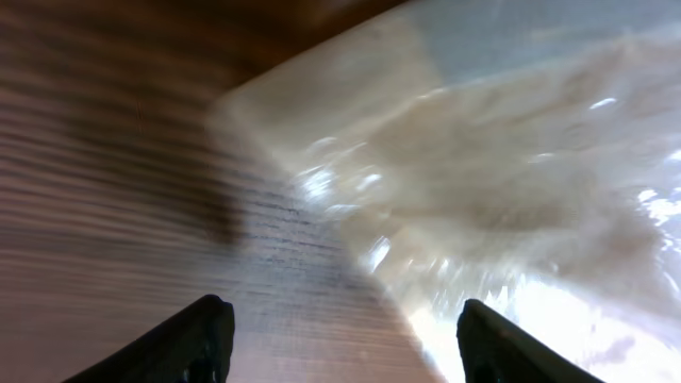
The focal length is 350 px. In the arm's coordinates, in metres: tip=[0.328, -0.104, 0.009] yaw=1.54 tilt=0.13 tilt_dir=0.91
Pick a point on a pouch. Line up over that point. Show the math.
Pouch: at (511, 160)
Where the gripper would land: (333, 269)
Error right in the picture ≈ 0.049 m
Error up in the picture ≈ 0.038 m
Picture right, in the arm's axes = (cos(yaw), sin(yaw)) = (cos(1.54), sin(1.54)) = (0.031, 1.000)
Picture up, in the arm's axes = (-sin(yaw), cos(yaw)) = (-1.000, 0.031)
Move = error right × picture right + error up × picture up = 0.049 × (0.031, 1.000) + 0.038 × (-1.000, 0.031) = (-0.036, 0.050) m
New position = tip + move = (0.328, -0.104) + (-0.036, 0.050) = (0.292, -0.054) m
Distance to move = √((-0.036)² + 0.050²) = 0.062 m
Lined up before the move (within 0.02 m)? 0.062 ≥ 0.02, so no
